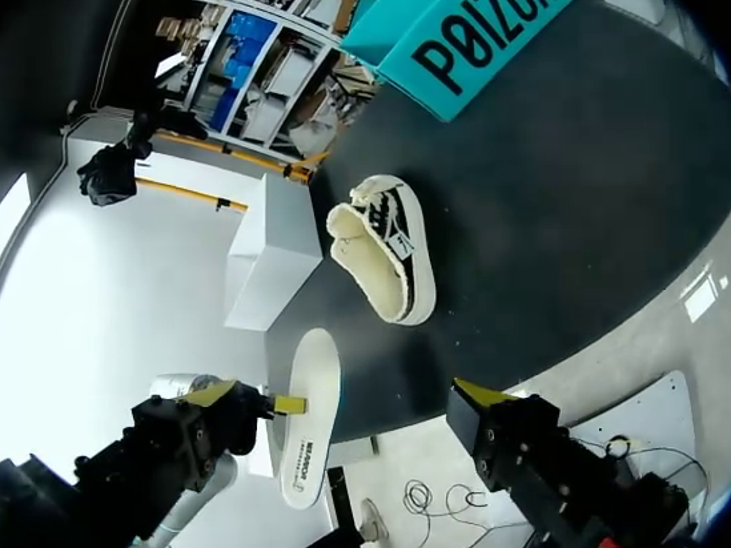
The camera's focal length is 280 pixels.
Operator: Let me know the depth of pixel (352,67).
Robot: 1.63 meters.
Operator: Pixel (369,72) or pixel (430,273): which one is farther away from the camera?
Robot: Pixel (369,72).
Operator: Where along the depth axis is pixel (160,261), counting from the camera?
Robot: 1.44 meters.
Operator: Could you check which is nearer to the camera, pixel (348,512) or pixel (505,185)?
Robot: Pixel (505,185).
